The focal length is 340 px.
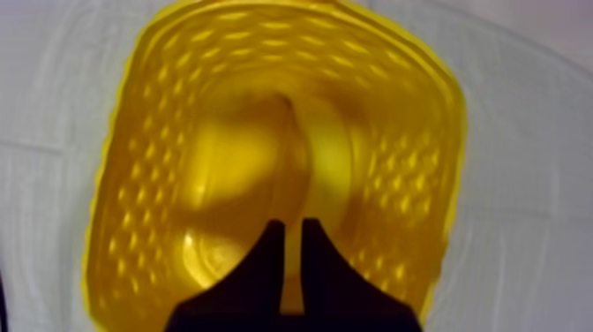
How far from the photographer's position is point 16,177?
0.744ft

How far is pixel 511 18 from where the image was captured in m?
0.308

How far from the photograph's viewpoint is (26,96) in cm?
23.3

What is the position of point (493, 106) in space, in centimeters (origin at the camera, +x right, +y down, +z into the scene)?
(18.5, -6.0, 29.9)

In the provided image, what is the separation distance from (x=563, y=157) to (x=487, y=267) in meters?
0.164

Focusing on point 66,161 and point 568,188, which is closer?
point 66,161

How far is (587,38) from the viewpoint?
296mm

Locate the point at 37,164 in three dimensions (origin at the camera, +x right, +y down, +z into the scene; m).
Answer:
(-0.234, -0.002, 0.232)

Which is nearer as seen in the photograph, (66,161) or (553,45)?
(66,161)

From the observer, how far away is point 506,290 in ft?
0.946

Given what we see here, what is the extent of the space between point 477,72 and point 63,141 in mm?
386

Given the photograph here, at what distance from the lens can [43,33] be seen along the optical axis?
0.238 meters

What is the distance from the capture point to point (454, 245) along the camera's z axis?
0.282 metres

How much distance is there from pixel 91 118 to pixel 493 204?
0.369 meters

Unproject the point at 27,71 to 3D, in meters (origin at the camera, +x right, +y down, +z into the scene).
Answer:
(-0.261, -0.089, 0.234)

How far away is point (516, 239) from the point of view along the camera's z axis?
0.294 meters

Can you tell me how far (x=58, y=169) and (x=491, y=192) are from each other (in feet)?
1.282

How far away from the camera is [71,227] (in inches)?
9.20

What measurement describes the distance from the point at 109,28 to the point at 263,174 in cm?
19.2

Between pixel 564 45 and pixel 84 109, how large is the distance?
1.726 feet

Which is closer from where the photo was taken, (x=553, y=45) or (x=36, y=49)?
(x=36, y=49)
